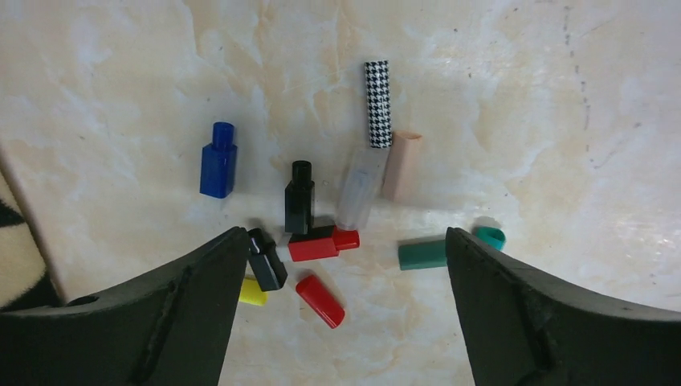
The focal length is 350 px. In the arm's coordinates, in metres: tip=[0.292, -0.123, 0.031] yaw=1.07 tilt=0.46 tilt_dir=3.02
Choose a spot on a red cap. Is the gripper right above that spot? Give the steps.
Red cap: pixel (311, 289)
Going straight down, the gripper lands at: (354, 212)
Error right in the picture ≈ -0.021 m
Error up in the picture ≈ -0.045 m
Picture right, in the arm's axes = (cos(yaw), sin(yaw)) = (cos(1.07), sin(1.07)) = (0.480, 0.877)
Picture up, in the arm's axes = (-sin(yaw), cos(yaw)) = (-0.877, 0.480)
Move = error right * picture right + error up * picture up = -0.021 * (0.480, 0.877) + (-0.045) * (-0.877, 0.480) = (0.029, -0.040) m
New position = tip + move = (0.292, -0.123) + (0.029, -0.040) = (0.321, -0.163) m
Length of the move = sqrt(0.029^2 + (-0.040)^2) = 0.049 m
Lined up (within 0.02 m)? 0.049 >= 0.02, so no
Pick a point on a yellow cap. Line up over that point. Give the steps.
Yellow cap: pixel (251, 295)
Going straight down, the gripper lands at: (354, 212)
Error right in the picture ≈ -0.055 m
Error up in the picture ≈ -0.052 m
Picture right, in the arm's axes = (cos(yaw), sin(yaw)) = (cos(1.07), sin(1.07)) = (0.480, 0.877)
Picture up, in the arm's axes = (-sin(yaw), cos(yaw)) = (-0.877, 0.480)
Move = error right * picture right + error up * picture up = -0.055 * (0.480, 0.877) + (-0.052) * (-0.877, 0.480) = (0.019, -0.073) m
New position = tip + move = (0.292, -0.123) + (0.019, -0.073) = (0.311, -0.196) m
Length of the move = sqrt(0.019^2 + (-0.073)^2) = 0.075 m
Lined up before the move (within 0.02 m)? 0.075 >= 0.02, so no
